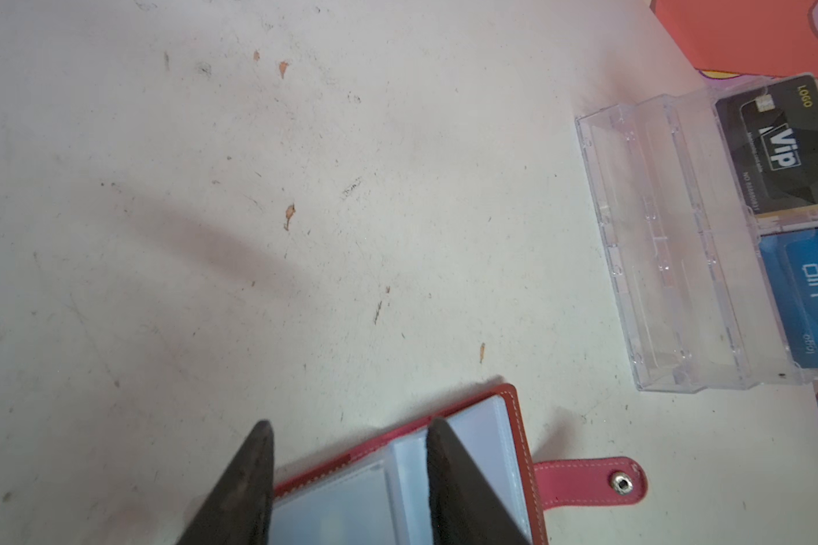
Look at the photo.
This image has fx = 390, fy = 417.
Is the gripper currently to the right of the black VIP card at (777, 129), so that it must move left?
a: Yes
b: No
b
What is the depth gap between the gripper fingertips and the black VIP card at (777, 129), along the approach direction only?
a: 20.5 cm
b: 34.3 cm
a
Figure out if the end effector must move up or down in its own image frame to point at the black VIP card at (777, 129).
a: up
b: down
a
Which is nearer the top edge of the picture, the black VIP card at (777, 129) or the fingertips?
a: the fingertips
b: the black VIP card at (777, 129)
b
